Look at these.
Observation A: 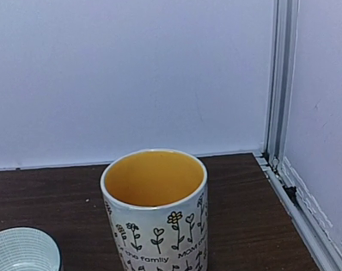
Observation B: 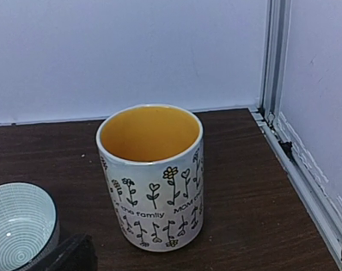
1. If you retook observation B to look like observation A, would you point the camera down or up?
up
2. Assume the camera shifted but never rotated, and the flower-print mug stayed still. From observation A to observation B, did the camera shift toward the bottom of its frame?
yes
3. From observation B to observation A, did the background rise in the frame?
no
